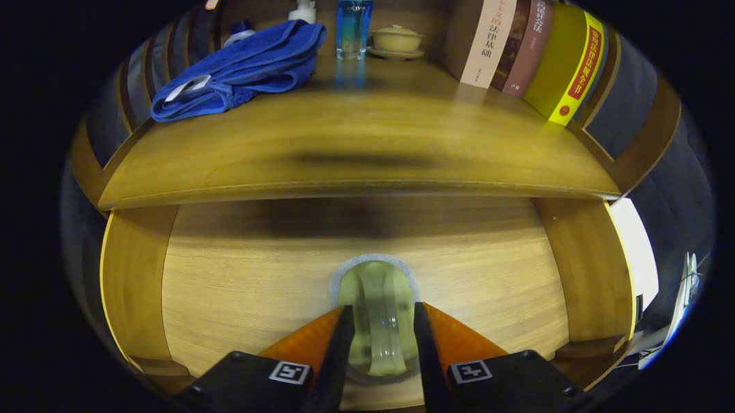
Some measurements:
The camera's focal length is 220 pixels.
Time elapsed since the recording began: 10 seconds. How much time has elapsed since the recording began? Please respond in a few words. 10 seconds
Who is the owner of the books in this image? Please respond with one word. Unknown
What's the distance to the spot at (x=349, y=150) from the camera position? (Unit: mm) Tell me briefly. Roughly 111 millimetres.
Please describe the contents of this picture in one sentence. The picture shows a gripper with black and orange fingers in front of a wooden shelf unit holding a folded blue cloth, bottles, a lidded bowl and several books, with a pale green rounded object below.
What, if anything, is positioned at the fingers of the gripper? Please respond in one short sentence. A pale green, rounded object is at the gripper's fingers, although it is unclear whether it is firmly held.
